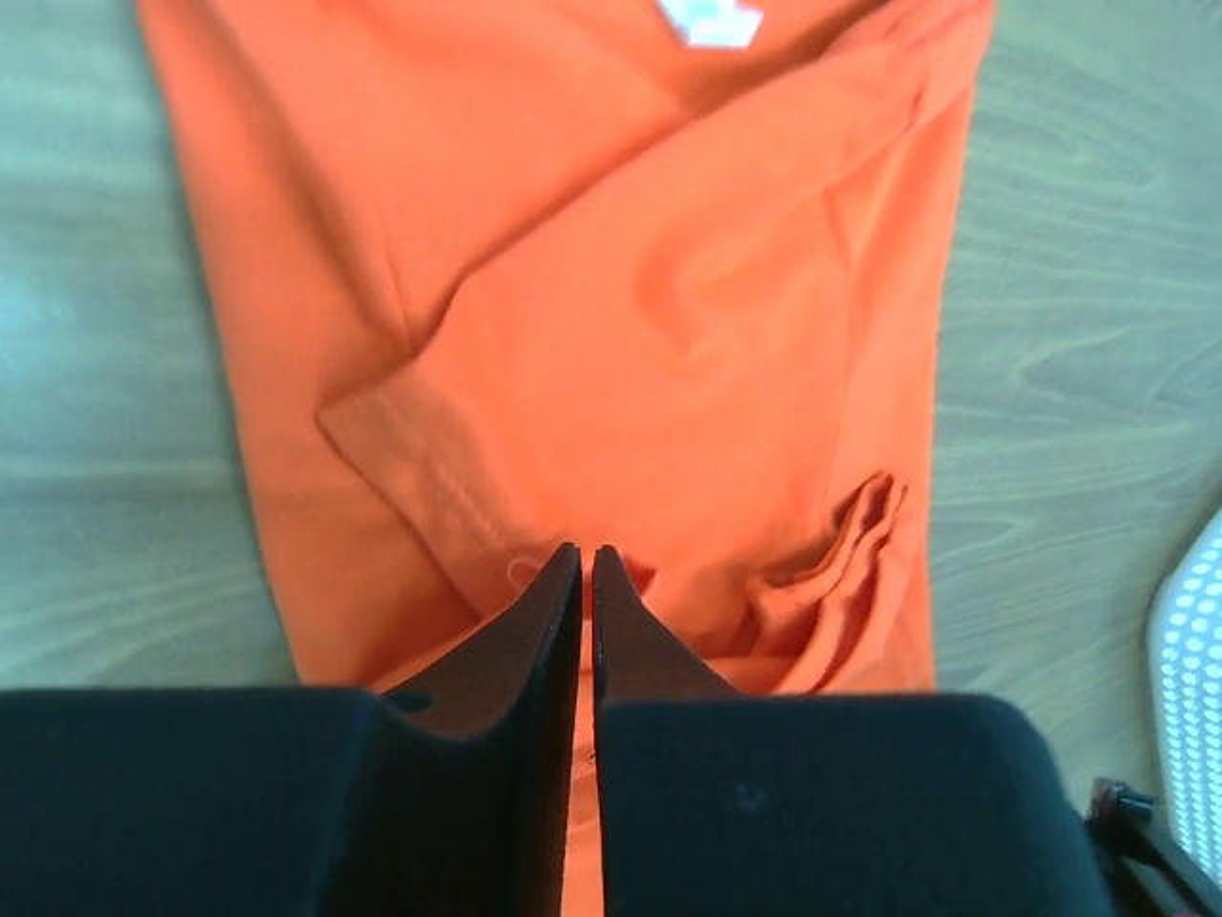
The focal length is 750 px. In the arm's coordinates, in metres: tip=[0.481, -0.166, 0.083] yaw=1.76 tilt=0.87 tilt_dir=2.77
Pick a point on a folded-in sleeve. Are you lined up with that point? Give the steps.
Folded-in sleeve: at (411, 449)
Going straight down, the gripper lands at: (496, 505)
Error right in the image ≈ -0.020 m
Error up in the image ≈ 0.016 m
Image right, in the arm's axes = (cos(yaw), sin(yaw)) = (cos(1.76), sin(1.76)) = (-0.188, 0.982)
Image up, in the arm's axes = (-sin(yaw), cos(yaw)) = (-0.982, -0.188)
Move = error right × image right + error up × image up = -0.020 × (-0.188, 0.982) + 0.016 × (-0.982, -0.188) = (-0.012, -0.023) m
Goal = tip + move = (0.481, -0.166) + (-0.012, -0.023) = (0.469, -0.189) m
Distance to move = √((-0.012)² + (-0.023)²) = 0.026 m
Lined up (within 0.02 m)? 0.026 ≥ 0.02, so no
